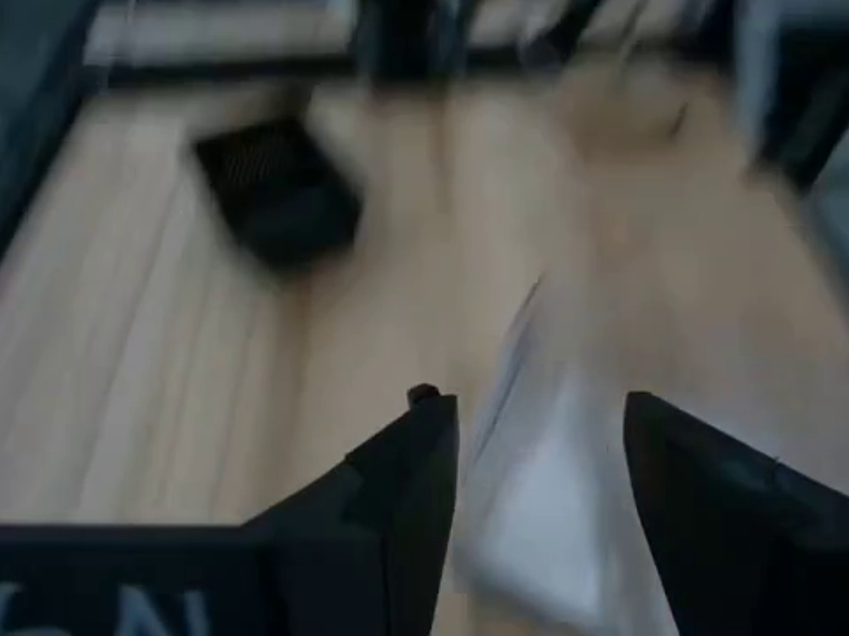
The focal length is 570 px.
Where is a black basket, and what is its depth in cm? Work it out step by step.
Location: (289, 202)
Endpoints: (255, 125), (311, 256)
Size in the image = sqrt((311 - 255)**2 + (256 - 125)**2) = 142 px
Actual size ~ 11.9 cm
Depth = focal length * actual size / size in the image = 570 * 11.9 / 142 = 47.8 cm
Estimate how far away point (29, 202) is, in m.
0.495
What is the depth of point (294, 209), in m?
0.434
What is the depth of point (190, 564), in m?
0.033
